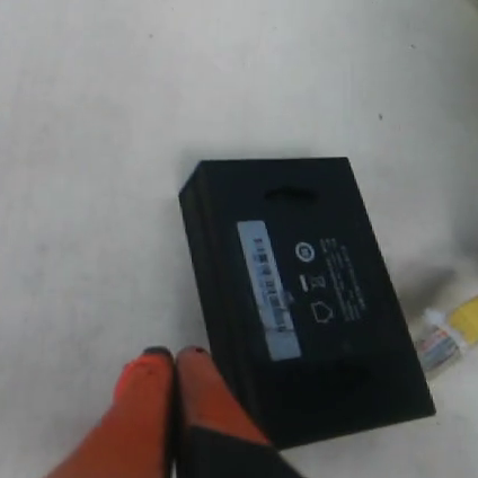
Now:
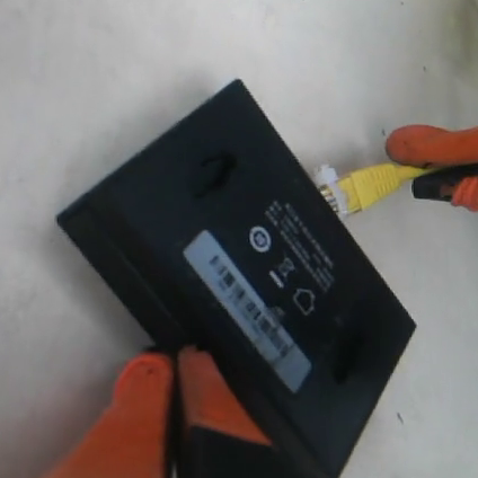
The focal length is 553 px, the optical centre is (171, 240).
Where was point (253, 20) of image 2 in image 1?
[228, 86]
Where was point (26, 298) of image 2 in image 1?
[95, 349]
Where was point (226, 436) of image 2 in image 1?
on the gripper
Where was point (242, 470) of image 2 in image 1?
on the gripper
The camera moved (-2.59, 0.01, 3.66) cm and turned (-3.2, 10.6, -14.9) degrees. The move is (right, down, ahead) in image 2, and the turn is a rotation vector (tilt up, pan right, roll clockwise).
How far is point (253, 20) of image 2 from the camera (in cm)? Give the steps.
Same point in image 1: (228, 86)
Lens distortion: small
With the camera's turn undone = (228, 86) rotated by (3.2, -10.6, 14.9) degrees = (169, 61)
Parallax in x = 169 - 253 = -84 px
Pixels from centre = 169 - 171 = -2 px
Depth = (focal length * move right - pixels from centre * move ahead) / parallax = (553 * (-2.59) - (-2) * 3.66) / (-84) = (-1432.27 - (-7.32)) / (-84) = -1424.95 / (-84) = 17.0 cm
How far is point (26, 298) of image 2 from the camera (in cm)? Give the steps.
Same point in image 1: (95, 349)
Lens distortion: small
With the camera's turn undone = (95, 349) rotated by (3.2, -10.6, 14.9) degrees = (-34, 284)
Parallax in x = -34 - 26 = -60 px
Pixels from centre = -34 - 171 = -205 px
Depth = (focal length * move right - pixels from centre * move ahead) / parallax = (553 * (-2.59) - (-205) * 3.66) / (-60) = (-1432.27 - (-750.3)) / (-60) = -681.97 / (-60) = 11.4 cm
